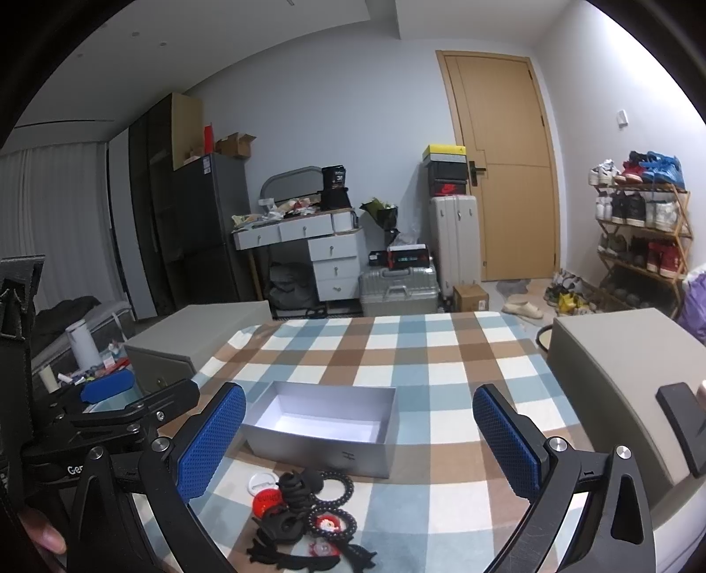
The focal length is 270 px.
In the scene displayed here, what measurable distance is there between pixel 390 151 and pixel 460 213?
843 mm

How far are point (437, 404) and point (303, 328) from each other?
0.431 metres

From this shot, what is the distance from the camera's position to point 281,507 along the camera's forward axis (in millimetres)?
212

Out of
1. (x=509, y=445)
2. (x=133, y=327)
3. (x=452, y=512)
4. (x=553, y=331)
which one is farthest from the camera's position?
(x=133, y=327)

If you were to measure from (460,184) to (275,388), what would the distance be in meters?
1.730

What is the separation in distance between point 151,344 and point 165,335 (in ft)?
0.202

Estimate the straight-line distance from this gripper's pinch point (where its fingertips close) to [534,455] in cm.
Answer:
8.6

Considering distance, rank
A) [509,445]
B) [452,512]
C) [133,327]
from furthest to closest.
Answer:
1. [133,327]
2. [452,512]
3. [509,445]

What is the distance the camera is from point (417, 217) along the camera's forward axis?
2.087 meters

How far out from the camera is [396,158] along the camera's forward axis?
6.329 ft

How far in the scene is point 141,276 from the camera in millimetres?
2245

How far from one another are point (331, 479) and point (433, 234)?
1.793m

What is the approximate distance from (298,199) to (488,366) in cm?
191.5

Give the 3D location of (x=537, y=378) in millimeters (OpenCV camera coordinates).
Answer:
(289, 119, 367)

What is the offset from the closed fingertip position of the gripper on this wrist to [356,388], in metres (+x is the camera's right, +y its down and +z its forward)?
(-0.007, 0.070, 0.214)

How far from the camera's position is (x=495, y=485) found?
0.220 meters

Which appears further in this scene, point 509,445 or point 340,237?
point 340,237

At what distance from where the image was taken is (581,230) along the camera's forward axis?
1600 mm

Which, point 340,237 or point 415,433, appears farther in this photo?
point 340,237

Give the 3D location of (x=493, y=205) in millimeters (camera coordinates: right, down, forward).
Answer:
(1089, -832, 1937)

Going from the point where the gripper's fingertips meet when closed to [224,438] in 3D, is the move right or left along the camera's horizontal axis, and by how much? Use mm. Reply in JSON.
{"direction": "left", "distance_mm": 53}

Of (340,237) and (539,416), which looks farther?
(340,237)

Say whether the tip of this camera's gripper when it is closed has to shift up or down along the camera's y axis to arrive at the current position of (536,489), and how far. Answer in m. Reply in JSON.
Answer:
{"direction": "down", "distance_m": 0.017}

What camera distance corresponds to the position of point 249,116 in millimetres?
1930

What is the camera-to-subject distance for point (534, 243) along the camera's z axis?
1.975 meters

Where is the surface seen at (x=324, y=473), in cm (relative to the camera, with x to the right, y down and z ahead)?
(-4.2, 19.4, 27.2)

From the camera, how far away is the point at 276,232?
1.826m
